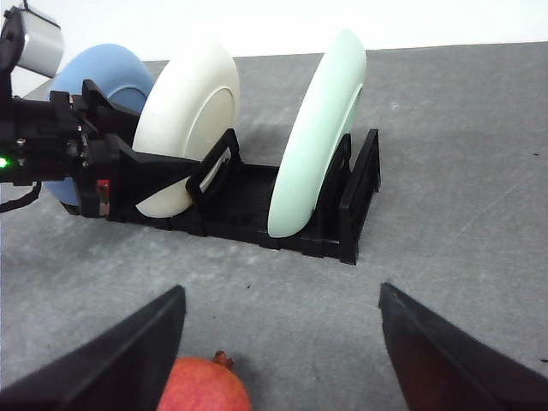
[INFO] the point at (507, 151) depth estimate (mm): 440
[INFO] distance camera to the point at (367, 183) (mm): 397
[INFO] the point at (243, 234) observed depth (mm): 417
[INFO] the point at (217, 108) depth (mm): 402
[INFO] estimated depth of the point at (212, 247) (mm): 428
